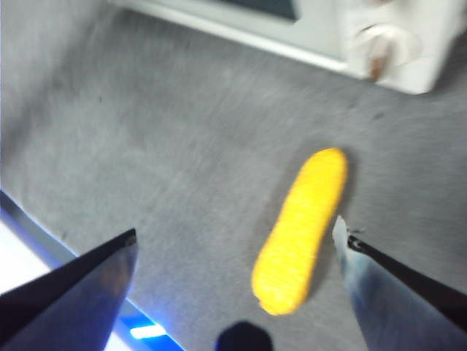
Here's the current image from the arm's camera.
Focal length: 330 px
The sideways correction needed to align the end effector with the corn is 56 millimetres to the right.
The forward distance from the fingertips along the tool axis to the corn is 115 millimetres.
